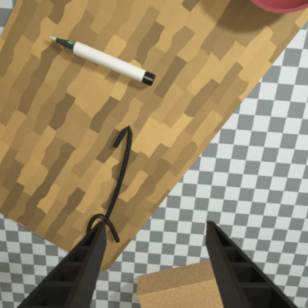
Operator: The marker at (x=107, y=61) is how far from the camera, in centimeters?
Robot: Roughly 21.6 centimeters.
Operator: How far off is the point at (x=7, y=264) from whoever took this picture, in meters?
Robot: It's about 0.300 meters away.
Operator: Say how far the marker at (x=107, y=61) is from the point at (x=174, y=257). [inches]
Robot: Somewhere around 9.5 inches.
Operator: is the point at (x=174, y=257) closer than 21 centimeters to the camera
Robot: Nope
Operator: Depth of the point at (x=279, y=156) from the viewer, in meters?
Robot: The depth is 0.255 meters.
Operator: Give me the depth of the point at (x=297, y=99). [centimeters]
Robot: About 23.8 centimeters from the camera.
